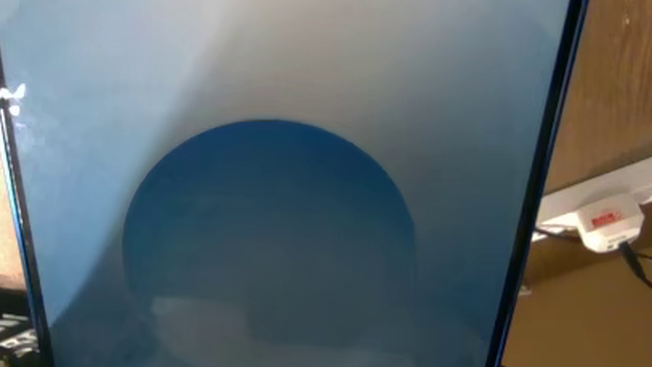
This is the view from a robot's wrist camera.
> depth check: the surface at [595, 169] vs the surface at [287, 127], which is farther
I think the surface at [595, 169].
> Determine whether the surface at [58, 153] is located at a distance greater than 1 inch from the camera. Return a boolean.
True
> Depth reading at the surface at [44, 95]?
I'd say 2.5 inches.
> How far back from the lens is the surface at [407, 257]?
It's roughly 3.0 inches from the lens.
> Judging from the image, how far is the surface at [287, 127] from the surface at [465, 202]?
1.1 inches
